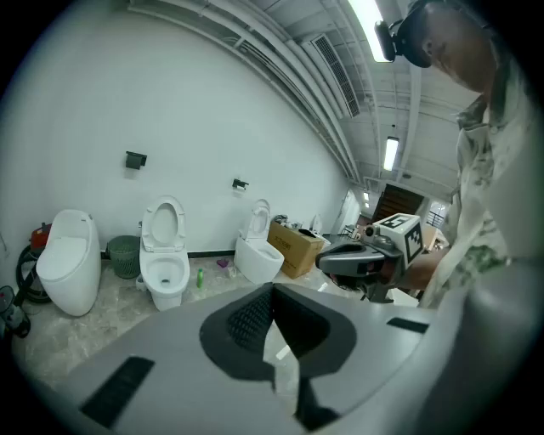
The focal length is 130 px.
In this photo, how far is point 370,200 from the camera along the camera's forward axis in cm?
507.4

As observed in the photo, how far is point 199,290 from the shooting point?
3.661 feet

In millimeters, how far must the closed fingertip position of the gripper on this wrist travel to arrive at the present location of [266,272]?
1417

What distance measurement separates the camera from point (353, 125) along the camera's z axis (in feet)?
6.425

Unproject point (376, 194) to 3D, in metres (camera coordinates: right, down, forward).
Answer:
(4.420, -1.061, 4.537)

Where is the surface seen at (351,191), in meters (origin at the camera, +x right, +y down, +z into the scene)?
(3.352, -1.161, 4.857)

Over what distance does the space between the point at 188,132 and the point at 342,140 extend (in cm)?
256.6

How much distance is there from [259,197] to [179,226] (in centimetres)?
119.3

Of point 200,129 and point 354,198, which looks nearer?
point 200,129

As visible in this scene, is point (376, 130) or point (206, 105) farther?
point (376, 130)

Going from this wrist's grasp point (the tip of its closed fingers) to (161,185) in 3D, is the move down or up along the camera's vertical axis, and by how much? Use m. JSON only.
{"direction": "up", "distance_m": 0.389}

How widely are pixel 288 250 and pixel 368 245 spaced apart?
1.817 metres

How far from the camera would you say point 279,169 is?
1987 mm

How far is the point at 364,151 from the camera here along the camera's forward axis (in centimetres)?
258.8

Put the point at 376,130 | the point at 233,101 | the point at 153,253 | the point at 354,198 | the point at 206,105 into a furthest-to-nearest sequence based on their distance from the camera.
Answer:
1. the point at 354,198
2. the point at 376,130
3. the point at 233,101
4. the point at 206,105
5. the point at 153,253

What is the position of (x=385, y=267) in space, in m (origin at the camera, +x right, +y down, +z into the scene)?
(0.175, 0.074, 0.153)

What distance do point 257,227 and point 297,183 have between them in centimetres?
126.5

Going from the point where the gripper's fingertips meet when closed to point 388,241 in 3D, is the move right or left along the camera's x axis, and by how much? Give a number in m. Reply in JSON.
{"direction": "right", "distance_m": 0.188}

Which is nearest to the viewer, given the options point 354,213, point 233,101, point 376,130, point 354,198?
point 233,101

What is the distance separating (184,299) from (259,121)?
2215 mm

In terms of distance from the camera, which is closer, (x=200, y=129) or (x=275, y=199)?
(x=200, y=129)

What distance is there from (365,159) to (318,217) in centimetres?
212.6

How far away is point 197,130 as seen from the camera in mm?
1065

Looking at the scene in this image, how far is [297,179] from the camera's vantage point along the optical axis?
2378 millimetres

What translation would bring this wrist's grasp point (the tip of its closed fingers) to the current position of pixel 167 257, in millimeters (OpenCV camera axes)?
(-854, 263, 749)

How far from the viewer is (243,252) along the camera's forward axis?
1.606m

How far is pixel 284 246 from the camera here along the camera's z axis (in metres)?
2.013
